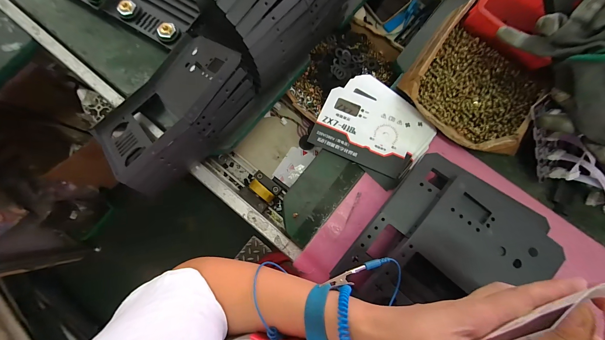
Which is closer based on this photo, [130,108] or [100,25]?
[130,108]

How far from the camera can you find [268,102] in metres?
0.430

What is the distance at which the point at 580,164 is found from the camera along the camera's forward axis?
0.351m

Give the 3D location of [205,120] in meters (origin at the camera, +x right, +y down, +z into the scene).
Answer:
(-0.129, -0.067, 0.341)

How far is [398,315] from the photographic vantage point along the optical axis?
7.74 inches

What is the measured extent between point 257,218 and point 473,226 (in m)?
0.290

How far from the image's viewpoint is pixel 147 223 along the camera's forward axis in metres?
1.172

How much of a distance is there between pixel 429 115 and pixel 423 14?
292 mm

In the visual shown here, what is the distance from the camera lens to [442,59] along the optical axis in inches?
15.99

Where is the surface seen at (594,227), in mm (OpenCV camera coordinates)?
(428, 85, 375)

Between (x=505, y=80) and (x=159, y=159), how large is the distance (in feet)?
1.752

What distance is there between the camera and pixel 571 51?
30.8 centimetres

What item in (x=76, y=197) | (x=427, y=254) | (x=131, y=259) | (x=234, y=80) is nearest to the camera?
(x=427, y=254)

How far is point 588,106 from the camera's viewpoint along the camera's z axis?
0.307 meters

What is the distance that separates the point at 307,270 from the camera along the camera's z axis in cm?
37.6

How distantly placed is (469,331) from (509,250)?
18.2 centimetres

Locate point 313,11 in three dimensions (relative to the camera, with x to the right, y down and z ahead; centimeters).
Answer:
(1.5, -23.0, 37.2)

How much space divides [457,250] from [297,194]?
0.223m

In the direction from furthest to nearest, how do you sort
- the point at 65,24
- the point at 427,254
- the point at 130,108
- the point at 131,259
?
the point at 131,259
the point at 65,24
the point at 130,108
the point at 427,254

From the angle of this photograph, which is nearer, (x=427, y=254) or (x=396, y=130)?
(x=427, y=254)

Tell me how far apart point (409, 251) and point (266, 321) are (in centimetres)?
17.7

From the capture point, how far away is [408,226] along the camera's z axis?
0.316 meters

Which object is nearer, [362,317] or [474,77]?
[362,317]
